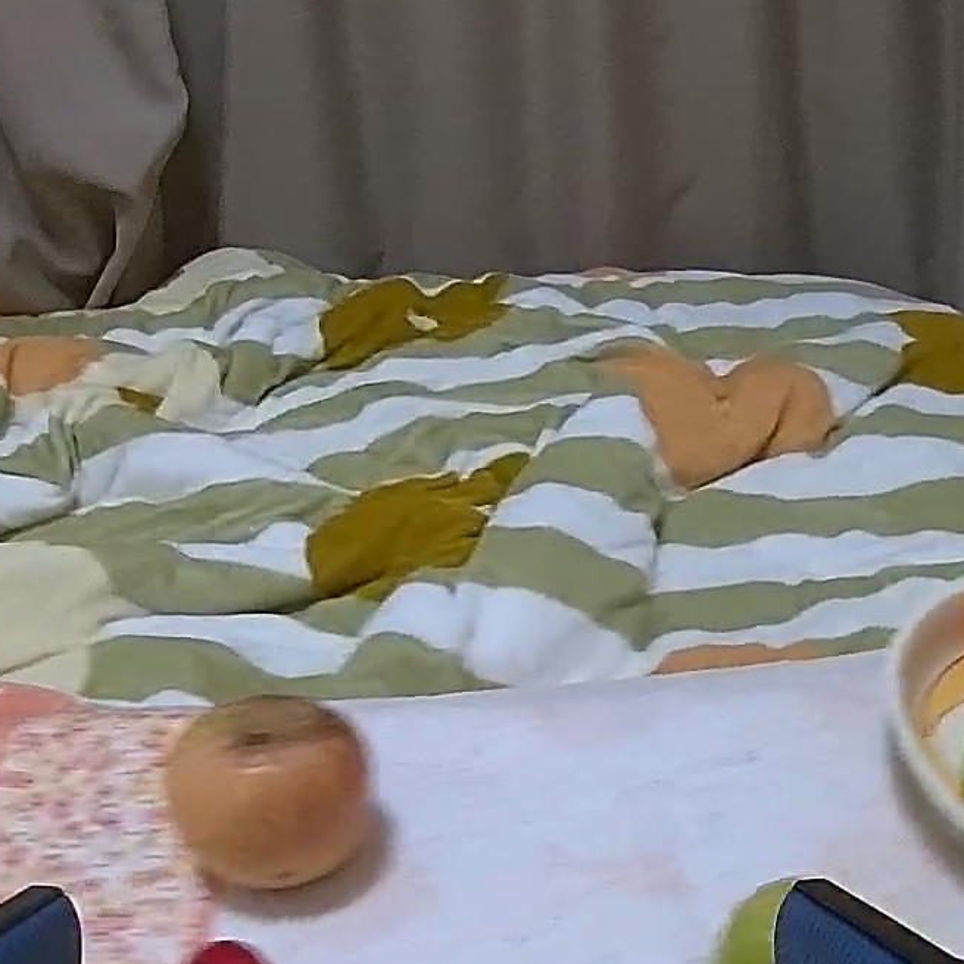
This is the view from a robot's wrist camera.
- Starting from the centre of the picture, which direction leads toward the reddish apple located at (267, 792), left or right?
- left
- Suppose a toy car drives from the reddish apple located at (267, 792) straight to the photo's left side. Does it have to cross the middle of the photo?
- no
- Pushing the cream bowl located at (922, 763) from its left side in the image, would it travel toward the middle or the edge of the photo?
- the edge
